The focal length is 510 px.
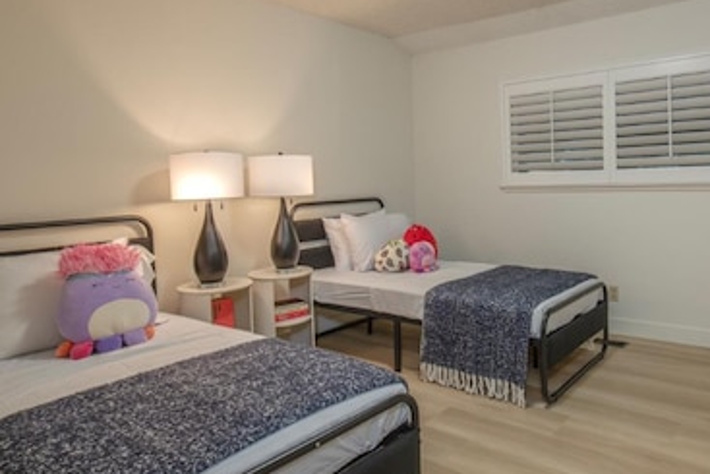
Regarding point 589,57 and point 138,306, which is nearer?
point 138,306

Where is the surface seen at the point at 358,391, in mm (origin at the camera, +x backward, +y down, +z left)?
(-1805, 512, -34)

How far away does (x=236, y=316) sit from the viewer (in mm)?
3470

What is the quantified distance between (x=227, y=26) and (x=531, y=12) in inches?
87.1

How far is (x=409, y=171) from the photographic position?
4.88 metres

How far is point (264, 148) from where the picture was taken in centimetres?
383

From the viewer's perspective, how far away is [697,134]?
306 cm

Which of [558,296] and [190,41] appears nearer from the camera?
[558,296]

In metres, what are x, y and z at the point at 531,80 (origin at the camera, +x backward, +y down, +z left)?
(-3.91, -1.30, -1.46)

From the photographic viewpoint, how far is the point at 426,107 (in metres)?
4.73

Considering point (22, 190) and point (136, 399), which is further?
point (22, 190)

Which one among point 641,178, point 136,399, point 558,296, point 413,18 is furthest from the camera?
point 413,18

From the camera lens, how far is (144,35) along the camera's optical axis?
323 cm

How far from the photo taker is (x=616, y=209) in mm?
3545

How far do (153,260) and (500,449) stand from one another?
7.11 feet

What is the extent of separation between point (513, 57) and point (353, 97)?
1412mm

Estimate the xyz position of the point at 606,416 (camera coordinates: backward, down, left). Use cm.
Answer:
(-250, 91, -129)

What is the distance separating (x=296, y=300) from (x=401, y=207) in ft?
5.31

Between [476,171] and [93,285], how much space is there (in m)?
3.03

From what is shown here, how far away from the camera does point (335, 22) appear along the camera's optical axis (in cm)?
415

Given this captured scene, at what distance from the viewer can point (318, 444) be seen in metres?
1.59

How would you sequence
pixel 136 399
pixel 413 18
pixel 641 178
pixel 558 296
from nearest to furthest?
pixel 136 399 → pixel 558 296 → pixel 641 178 → pixel 413 18

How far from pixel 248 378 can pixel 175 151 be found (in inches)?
77.6
